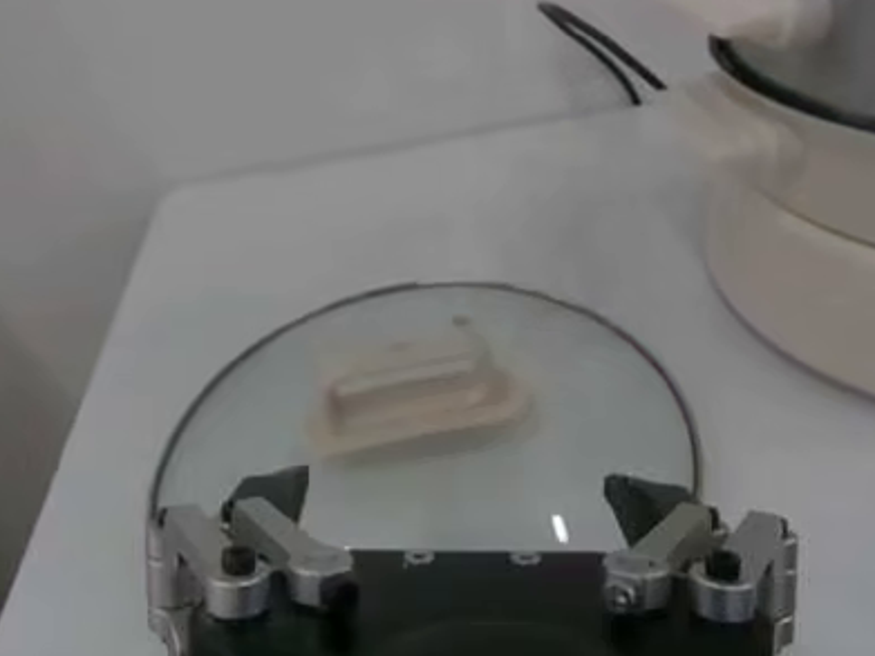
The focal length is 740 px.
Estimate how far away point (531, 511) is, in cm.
33.3
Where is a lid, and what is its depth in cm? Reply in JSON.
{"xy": [457, 399], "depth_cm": 34.9}
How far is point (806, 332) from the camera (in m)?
0.367
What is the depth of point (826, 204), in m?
0.329
